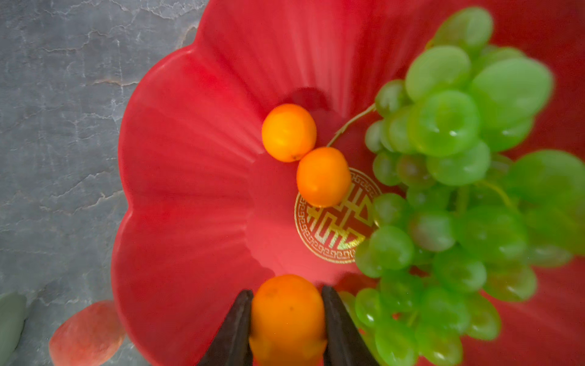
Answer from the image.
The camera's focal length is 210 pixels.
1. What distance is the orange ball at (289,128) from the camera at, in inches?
~4.5 inches
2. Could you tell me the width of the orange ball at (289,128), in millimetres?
~31 millimetres
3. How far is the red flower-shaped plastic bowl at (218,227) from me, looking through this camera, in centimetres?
~14.0 centimetres
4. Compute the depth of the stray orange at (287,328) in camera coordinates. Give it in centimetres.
~7.6 centimetres
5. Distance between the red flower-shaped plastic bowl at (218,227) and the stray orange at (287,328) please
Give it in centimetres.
~8.3 centimetres
